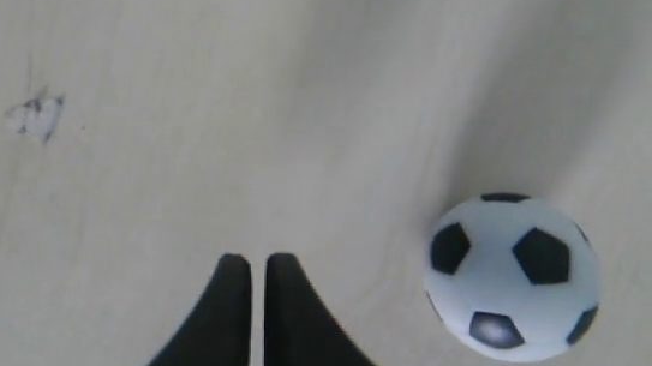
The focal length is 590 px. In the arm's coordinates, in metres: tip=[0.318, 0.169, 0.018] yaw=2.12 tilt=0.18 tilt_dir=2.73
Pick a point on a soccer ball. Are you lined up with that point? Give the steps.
Soccer ball: at (512, 271)
Going straight down, the gripper lands at: (248, 247)
Offset right in the image ≈ 0.047 m
Offset up in the image ≈ 0.009 m (measured in the arm's xy plane; from this camera angle, the point appears below the landing spot)
Image right, in the arm's axes = (cos(yaw), sin(yaw)) = (cos(2.12), sin(2.12)) = (-0.522, 0.853)
Image up, in the arm's axes = (-sin(yaw), cos(yaw)) = (-0.853, -0.522)
Move = offset right × image right + offset up × image up = 0.047 × (-0.522, 0.853) + 0.009 × (-0.853, -0.522) = (-0.032, 0.035) m
New position = tip + move = (0.318, 0.169) + (-0.032, 0.035) = (0.286, 0.204) m
Length of the move = √((-0.032)² + 0.035²) = 0.047 m
Lined up (within 0.02 m)? 0.047 ≥ 0.02, so no
